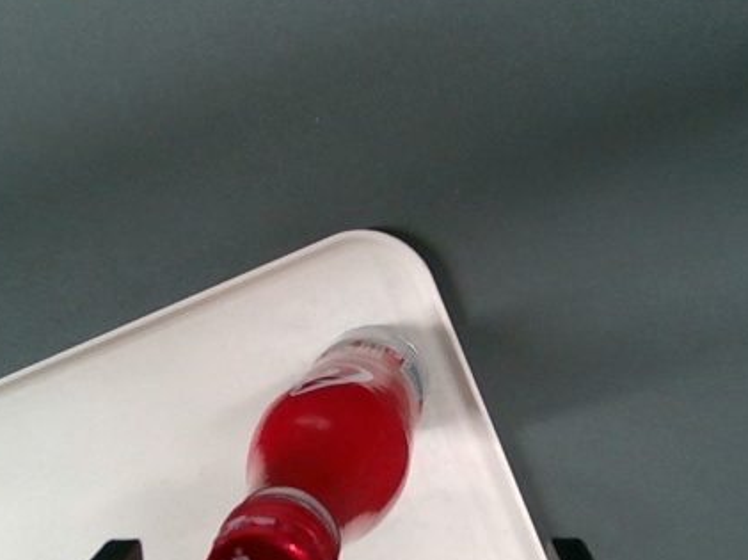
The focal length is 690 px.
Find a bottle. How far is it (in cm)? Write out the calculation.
Location: (327, 459)
Opposite edges: (252, 436), (375, 524)
Size in pixels = sqrt((375 - 252)^2 + (524 - 436)^2) = 151 px
Real size: about 4.5 cm
Distance = focal length * real size / size in pixels = 690 * 4.5 / 151 = 20.6 cm
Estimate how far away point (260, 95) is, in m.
0.316
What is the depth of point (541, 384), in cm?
32.5
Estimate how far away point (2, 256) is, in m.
0.338
